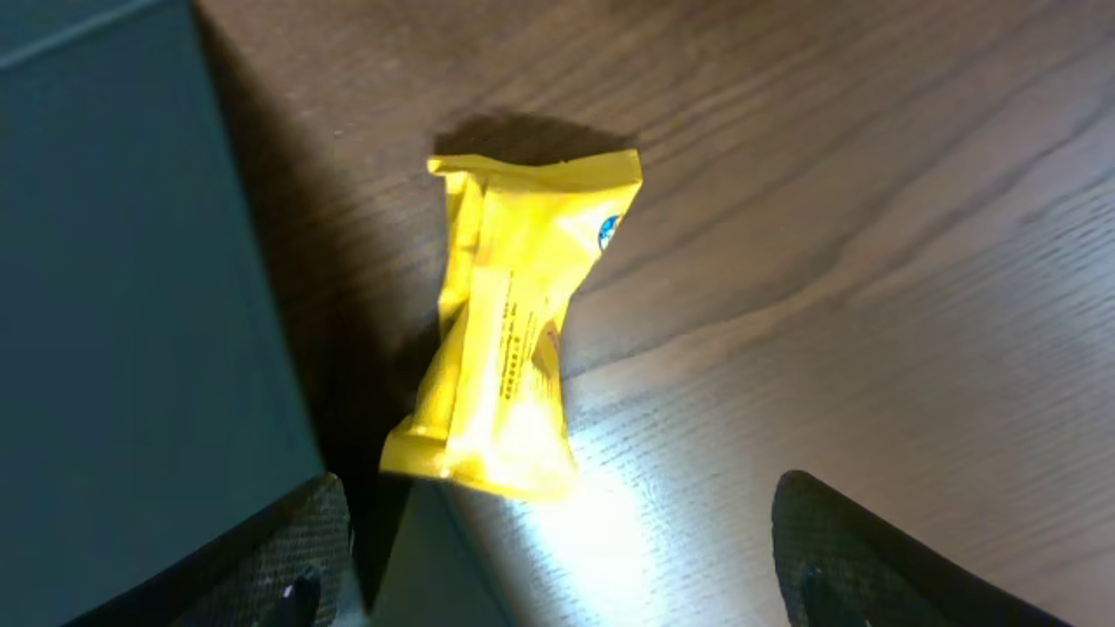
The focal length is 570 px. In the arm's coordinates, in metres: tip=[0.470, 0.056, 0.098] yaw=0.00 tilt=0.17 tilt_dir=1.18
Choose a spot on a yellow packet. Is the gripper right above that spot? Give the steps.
Yellow packet: pixel (535, 216)
Where the gripper would land: (536, 358)
Error right in the picture ≈ 0.000 m
Error up in the picture ≈ 0.042 m
Picture right, in the arm's axes = (cos(yaw), sin(yaw)) = (cos(0.00), sin(0.00)) = (1.000, 0.000)
Picture up, in the arm's axes = (-sin(yaw), cos(yaw)) = (0.000, 1.000)
Move = error right · picture right + error up · picture up = 0.000 · (1.000, 0.000) + 0.042 · (0.000, 1.000) = (0.000, 0.042) m
New position = tip + move = (0.470, 0.056) + (0.000, 0.042) = (0.470, 0.098) m
Length of the move = √(0.000² + 0.042²) = 0.042 m
Lined up (within 0.02 m)? 0.042 ≥ 0.02, so no
